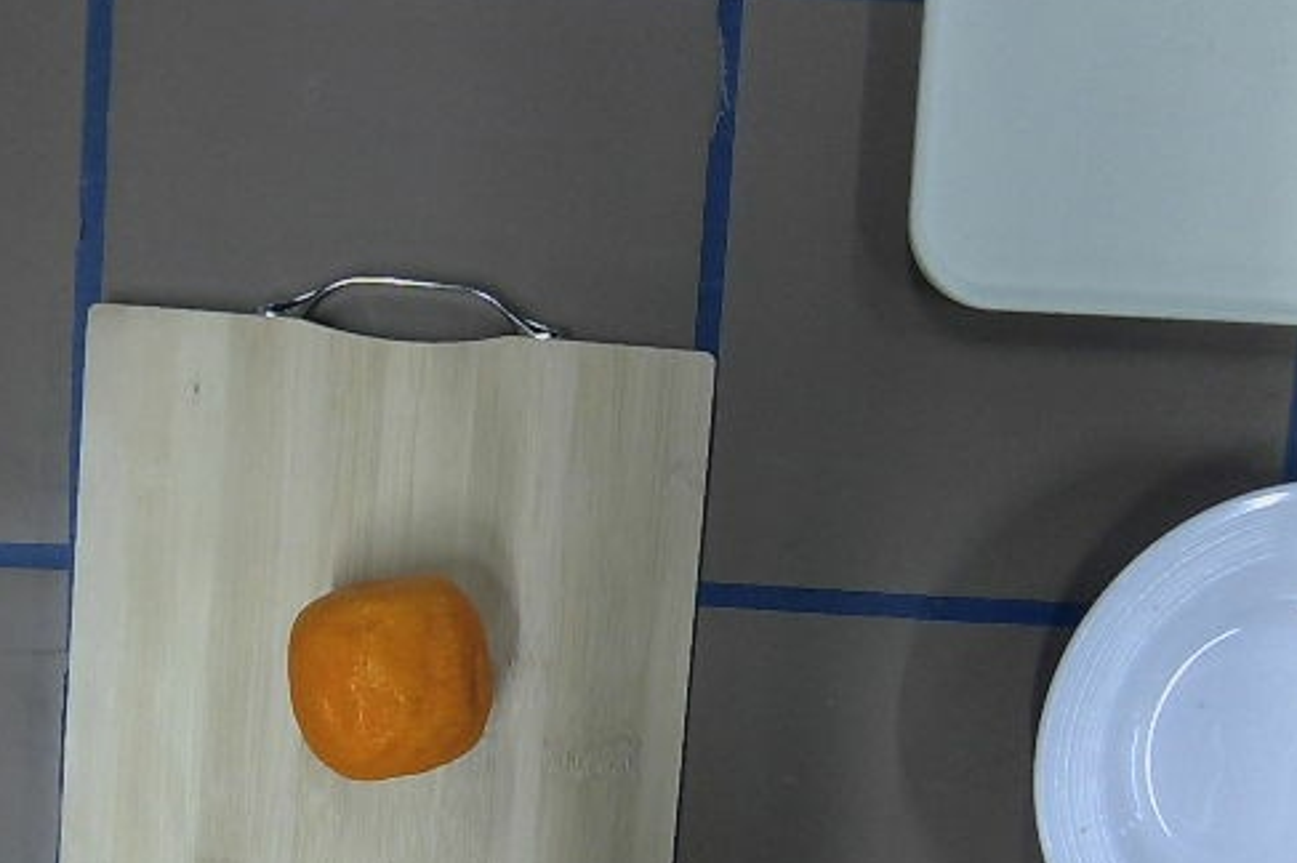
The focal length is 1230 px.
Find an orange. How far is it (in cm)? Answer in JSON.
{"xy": [392, 680], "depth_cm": 41.6}
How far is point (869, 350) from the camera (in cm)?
48.8
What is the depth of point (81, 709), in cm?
48.6
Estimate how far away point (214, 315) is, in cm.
47.6
